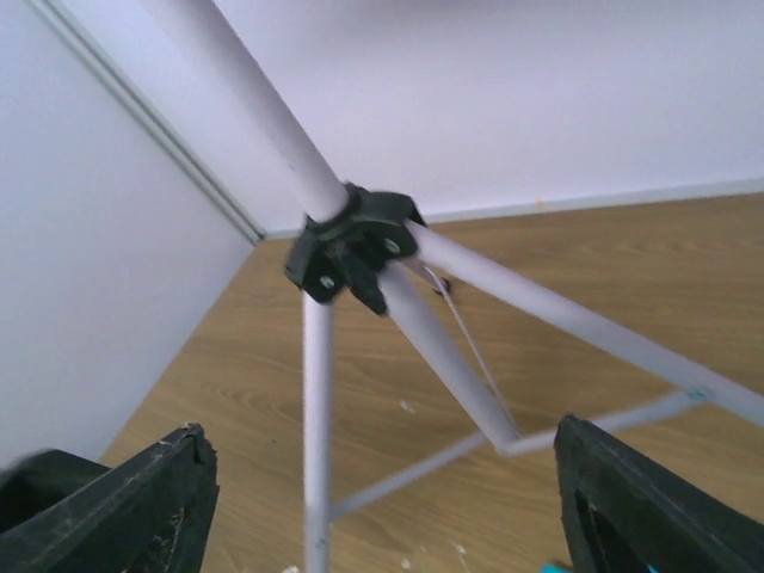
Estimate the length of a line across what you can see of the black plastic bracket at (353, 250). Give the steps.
Physical span ≈ 5.2 cm
Endpoints: (328, 301), (383, 191)
Span in the image = √((383 - 328)² + (301 - 191)²) = 123 px
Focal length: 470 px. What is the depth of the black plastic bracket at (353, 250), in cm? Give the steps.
Depth = focal length × physical span / span in the image = 470 × 5.2 / 123 = 19.9 cm
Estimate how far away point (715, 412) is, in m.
0.311
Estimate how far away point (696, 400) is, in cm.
20.2
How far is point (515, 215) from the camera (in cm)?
54.8
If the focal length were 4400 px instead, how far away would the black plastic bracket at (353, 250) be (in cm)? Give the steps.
Depth = focal length × physical span / span in the image = 4400 × 5.2 / 123 = 186.0 cm
